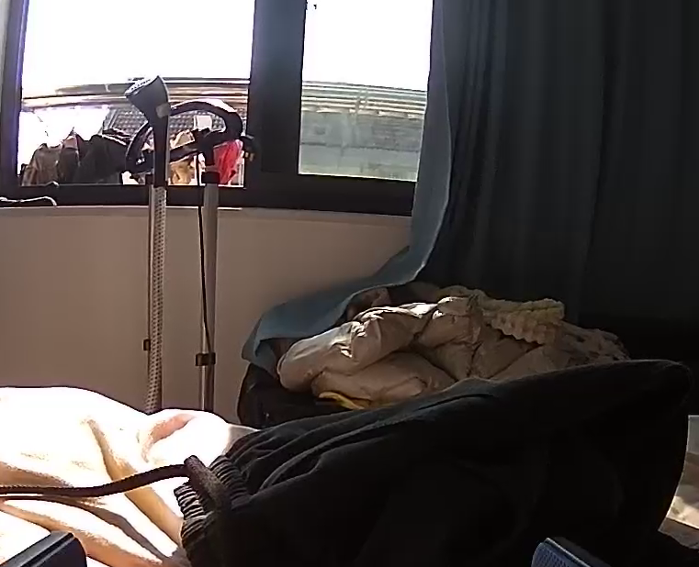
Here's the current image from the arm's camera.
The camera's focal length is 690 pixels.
> Which is nearer to the camera, would you say: the spot at column 92, row 402 or the spot at column 553, row 227?
spot at column 92, row 402
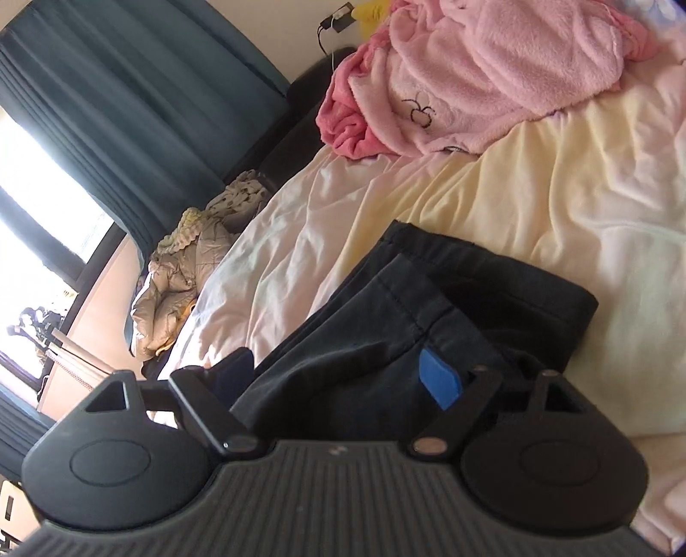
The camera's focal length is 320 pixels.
> Which is nearer to the camera, would you say: the spot at column 168, row 299 or the spot at column 579, row 260?
spot at column 579, row 260
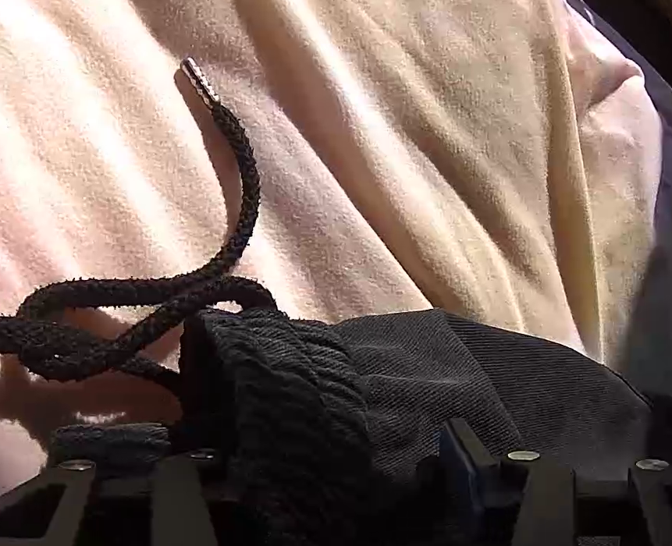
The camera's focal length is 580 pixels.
> Which is nearer to the camera, would you say: the spot at column 490, row 1 or the spot at column 358, row 264?
spot at column 358, row 264
